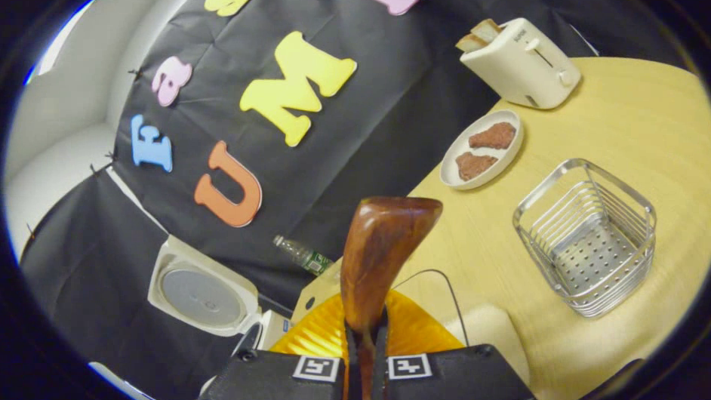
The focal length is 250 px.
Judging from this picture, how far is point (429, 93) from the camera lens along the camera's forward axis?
607 mm

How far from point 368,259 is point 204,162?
0.951m

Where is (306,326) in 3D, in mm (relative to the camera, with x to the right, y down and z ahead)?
(-22, 65, 95)

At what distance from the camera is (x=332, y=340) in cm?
8.4

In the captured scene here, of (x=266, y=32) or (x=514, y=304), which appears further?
(x=266, y=32)

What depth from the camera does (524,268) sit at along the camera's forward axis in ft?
0.689

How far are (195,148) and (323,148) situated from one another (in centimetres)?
54.1

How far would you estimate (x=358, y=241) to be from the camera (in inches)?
3.26

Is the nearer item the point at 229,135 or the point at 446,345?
the point at 446,345

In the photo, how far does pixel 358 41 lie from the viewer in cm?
57.2

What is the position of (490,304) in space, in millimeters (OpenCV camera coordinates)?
(146, 132, 214)

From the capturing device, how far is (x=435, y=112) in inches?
24.71

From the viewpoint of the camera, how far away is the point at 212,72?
0.687m

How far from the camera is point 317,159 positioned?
756mm

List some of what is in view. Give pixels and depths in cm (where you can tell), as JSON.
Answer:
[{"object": "spoon", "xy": [380, 256], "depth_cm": 8.2}, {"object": "bottle", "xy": [302, 254], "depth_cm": 61.0}, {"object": "wire chopstick holder", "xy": [587, 237]}, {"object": "toaster", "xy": [523, 63], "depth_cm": 23.9}]

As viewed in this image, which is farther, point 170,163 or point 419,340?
point 170,163

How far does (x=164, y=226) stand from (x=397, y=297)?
1146 millimetres

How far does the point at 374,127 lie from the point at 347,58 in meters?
0.260
